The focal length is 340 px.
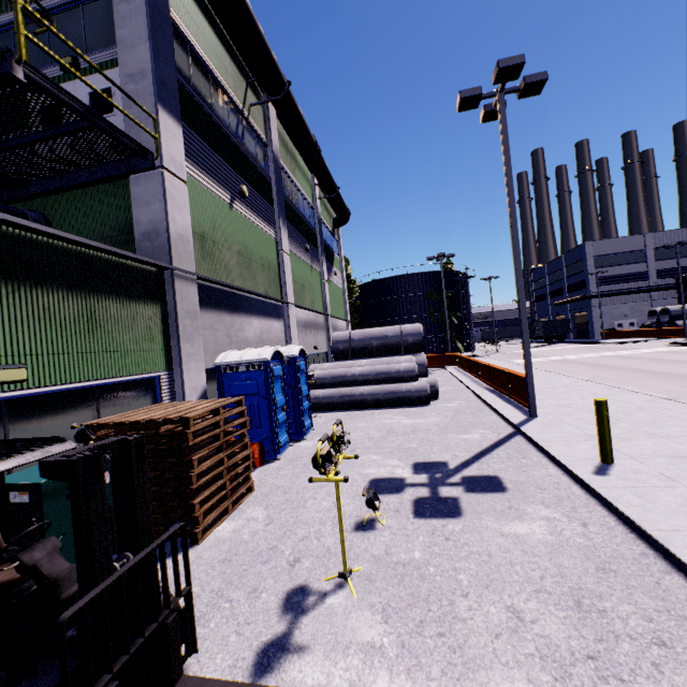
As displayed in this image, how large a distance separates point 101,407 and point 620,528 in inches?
339

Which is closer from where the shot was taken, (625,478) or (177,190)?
(625,478)

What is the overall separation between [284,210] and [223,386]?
439 inches

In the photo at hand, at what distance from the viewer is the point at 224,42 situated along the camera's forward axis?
12.9 m

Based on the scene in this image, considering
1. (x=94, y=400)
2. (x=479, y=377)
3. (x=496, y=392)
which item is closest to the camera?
(x=94, y=400)

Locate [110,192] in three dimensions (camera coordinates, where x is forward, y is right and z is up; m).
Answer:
(8.91, -6.05, 3.91)

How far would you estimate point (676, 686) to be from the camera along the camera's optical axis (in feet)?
8.48

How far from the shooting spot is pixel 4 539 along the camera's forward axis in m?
3.50

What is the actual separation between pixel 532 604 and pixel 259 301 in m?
12.2

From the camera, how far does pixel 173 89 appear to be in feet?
29.9

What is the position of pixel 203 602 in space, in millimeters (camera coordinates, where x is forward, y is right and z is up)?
(3980, -1623, -3004)

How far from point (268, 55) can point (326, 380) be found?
12766 mm

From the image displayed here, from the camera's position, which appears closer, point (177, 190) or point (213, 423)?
point (213, 423)

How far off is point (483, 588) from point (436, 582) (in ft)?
1.65

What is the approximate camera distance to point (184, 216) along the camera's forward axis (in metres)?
9.02

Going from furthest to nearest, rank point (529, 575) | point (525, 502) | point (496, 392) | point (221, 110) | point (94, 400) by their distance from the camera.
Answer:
point (496, 392) > point (221, 110) > point (94, 400) > point (525, 502) > point (529, 575)

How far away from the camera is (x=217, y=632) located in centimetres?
352

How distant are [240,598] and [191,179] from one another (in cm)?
1017

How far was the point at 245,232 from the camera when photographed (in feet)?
42.5

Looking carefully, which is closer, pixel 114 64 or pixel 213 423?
pixel 213 423

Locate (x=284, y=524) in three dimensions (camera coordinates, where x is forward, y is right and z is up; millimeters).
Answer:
(5602, -954, -2950)

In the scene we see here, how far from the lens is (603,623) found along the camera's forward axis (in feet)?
10.5

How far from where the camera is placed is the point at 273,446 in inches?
353
